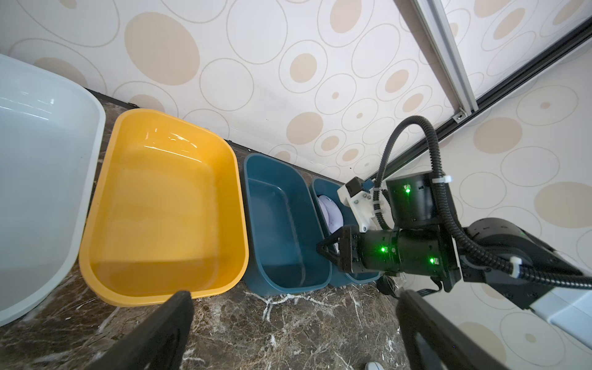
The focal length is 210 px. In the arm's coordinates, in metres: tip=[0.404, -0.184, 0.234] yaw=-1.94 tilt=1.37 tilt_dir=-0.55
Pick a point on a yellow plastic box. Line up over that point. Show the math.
Yellow plastic box: at (159, 205)
Spot straight below the gripper: below the image
Error right in the image ≈ -0.069 m
Error up in the image ≈ 0.165 m
Image right, in the arm's axes = (cos(yaw), sin(yaw)) = (cos(-1.94), sin(-1.94)) = (-0.361, -0.933)
Image up, in the arm's axes = (-sin(yaw), cos(yaw)) = (0.933, -0.361)
Move = error right × image right + error up × image up = -0.069 × (-0.361, -0.933) + 0.165 × (0.933, -0.361) = (0.179, 0.005) m
Target = tip + move = (0.404, -0.184) + (0.179, 0.005) = (0.583, -0.179) m
Distance to move = √(0.179² + 0.005²) = 0.179 m
Already lined up (within 0.02 m)? 0.179 ≥ 0.02, so no
